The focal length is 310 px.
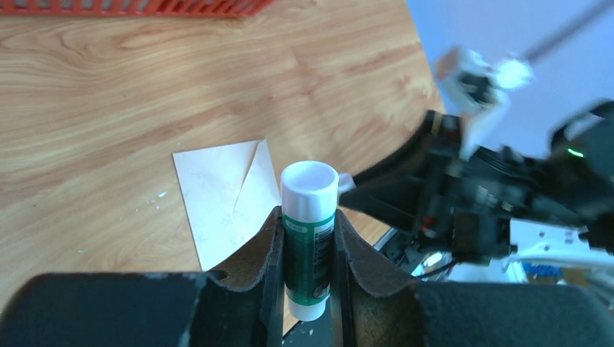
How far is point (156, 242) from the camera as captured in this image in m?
0.298

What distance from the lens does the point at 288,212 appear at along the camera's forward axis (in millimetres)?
106

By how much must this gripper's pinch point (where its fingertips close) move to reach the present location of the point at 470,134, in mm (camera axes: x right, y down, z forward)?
(119, -49, 84)

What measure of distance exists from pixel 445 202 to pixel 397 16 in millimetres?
483

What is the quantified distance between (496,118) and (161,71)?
30.9 centimetres

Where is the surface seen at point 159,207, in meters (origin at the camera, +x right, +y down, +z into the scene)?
(-0.149, 0.030, 0.303)

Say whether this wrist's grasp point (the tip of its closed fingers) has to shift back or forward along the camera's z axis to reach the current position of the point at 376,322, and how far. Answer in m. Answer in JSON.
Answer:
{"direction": "back", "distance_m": 0.099}

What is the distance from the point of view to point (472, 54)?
8.56 inches

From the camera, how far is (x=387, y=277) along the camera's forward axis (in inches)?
2.93

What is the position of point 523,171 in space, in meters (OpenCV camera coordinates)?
(0.169, -0.004, 0.250)

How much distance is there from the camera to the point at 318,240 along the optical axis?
4.25 inches

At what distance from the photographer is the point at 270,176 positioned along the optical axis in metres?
0.382

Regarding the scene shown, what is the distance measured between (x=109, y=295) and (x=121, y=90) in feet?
1.054

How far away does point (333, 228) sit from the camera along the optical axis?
0.115m

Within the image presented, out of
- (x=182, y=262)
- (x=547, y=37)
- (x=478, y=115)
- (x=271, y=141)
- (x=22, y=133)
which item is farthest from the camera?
(x=547, y=37)

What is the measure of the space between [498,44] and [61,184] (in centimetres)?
72.2

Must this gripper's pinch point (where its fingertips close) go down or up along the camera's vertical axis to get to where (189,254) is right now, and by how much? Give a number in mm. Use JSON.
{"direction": "down", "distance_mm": 61}

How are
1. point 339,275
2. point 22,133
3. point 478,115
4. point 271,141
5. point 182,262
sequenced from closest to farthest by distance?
point 339,275, point 478,115, point 22,133, point 182,262, point 271,141

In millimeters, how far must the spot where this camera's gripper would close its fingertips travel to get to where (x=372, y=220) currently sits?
355

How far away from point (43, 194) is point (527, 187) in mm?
390

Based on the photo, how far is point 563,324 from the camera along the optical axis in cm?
3.1

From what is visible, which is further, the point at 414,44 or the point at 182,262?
the point at 414,44

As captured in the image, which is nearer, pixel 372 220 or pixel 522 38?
pixel 372 220

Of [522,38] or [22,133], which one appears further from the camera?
[522,38]

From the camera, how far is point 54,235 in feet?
0.826

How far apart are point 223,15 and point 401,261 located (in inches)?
16.92

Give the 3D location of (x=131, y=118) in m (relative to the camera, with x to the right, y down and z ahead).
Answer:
(-0.173, -0.056, 0.297)
